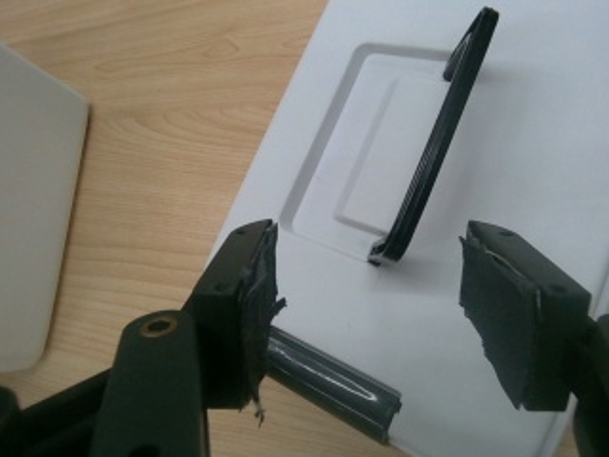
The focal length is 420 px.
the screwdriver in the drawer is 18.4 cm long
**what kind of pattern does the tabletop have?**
it has a light brown wood grain pattern.

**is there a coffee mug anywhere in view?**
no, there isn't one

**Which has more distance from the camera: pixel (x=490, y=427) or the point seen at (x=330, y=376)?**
Comparing how far the point seen at (x=330, y=376) and pixel (x=490, y=427) are from the camera, the farther is the point seen at (x=330, y=376).

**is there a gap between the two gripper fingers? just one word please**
yes

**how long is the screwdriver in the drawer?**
18.4 cm

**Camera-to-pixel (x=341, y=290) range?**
Measured from the camera, pixel (x=341, y=290) is 19.0 centimetres away.

